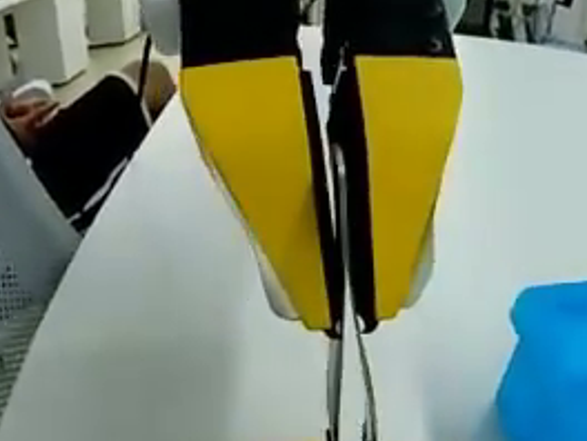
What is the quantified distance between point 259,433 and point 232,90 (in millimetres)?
124

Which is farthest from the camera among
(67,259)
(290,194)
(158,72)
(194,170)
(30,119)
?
(158,72)

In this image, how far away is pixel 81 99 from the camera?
77.5cm

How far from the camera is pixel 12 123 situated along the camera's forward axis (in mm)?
666

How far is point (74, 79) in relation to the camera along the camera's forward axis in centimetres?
306.1

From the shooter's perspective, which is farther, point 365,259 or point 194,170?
point 194,170

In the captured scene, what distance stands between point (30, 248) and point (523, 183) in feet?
1.04

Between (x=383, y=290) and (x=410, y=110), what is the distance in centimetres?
3.2

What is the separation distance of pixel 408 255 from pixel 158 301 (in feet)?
0.53

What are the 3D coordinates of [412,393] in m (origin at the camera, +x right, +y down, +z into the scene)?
(0.045, 0.066, 0.168)

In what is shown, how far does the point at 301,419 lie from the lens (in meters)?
0.16

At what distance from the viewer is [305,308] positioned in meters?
0.08

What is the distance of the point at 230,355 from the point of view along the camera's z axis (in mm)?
186

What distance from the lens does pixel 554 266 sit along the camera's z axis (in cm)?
22.6

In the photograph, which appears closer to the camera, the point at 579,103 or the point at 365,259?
the point at 365,259

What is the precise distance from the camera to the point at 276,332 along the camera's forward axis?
19.6 centimetres

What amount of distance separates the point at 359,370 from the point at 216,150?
0.421ft

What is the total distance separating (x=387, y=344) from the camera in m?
0.19

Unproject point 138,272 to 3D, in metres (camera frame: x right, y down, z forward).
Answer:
(-0.079, 0.026, 0.230)

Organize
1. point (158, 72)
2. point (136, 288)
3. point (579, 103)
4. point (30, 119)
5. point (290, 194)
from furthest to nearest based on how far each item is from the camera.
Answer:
point (158, 72), point (30, 119), point (579, 103), point (136, 288), point (290, 194)

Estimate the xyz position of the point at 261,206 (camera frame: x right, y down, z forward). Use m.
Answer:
(-0.005, -0.002, 0.079)

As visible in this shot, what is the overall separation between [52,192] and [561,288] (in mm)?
748

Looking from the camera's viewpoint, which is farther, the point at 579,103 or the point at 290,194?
the point at 579,103
